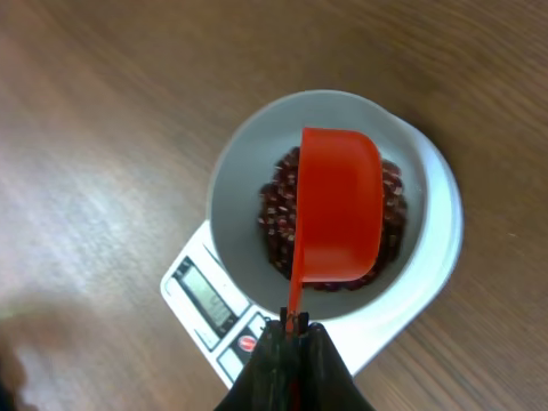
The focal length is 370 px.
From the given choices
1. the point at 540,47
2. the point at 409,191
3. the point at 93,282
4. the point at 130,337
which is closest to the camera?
the point at 409,191

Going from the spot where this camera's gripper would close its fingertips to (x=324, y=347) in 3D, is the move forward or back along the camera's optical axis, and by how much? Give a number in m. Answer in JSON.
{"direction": "back", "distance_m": 0.018}

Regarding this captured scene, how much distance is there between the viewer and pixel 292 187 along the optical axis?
231 millimetres

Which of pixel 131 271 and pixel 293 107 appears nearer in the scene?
pixel 293 107

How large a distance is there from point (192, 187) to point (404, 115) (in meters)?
0.19

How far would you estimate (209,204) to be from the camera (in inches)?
8.48

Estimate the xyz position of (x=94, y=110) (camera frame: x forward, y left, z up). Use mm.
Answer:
(400, 187, 100)

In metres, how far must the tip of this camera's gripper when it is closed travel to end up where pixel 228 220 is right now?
0.13

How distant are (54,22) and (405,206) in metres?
0.47

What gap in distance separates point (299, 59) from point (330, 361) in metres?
0.28

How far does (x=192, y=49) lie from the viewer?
353 millimetres

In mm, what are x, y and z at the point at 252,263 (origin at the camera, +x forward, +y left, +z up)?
(220, 12, -34)

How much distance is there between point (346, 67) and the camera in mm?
284

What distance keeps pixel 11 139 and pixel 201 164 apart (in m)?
0.28

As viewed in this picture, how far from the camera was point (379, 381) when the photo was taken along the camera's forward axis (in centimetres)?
24.3

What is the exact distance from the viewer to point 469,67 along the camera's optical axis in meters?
0.24

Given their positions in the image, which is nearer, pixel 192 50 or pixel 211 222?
pixel 211 222

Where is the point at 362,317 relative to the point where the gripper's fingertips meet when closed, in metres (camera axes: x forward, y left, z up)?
(0.124, -0.046, -0.033)

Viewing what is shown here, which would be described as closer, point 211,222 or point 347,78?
point 211,222

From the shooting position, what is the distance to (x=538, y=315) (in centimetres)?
20.9

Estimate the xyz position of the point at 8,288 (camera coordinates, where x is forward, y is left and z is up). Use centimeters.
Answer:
(42.0, 28.6, -8.9)

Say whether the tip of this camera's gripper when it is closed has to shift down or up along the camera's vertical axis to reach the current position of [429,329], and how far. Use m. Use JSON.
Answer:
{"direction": "down", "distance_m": 0.046}

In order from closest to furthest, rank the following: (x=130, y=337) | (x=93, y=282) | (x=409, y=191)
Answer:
(x=409, y=191) < (x=130, y=337) < (x=93, y=282)

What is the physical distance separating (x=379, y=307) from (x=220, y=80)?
236 mm

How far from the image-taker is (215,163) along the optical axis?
1.063ft

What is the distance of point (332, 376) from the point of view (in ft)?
0.21

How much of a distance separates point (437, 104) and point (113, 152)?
30.2cm
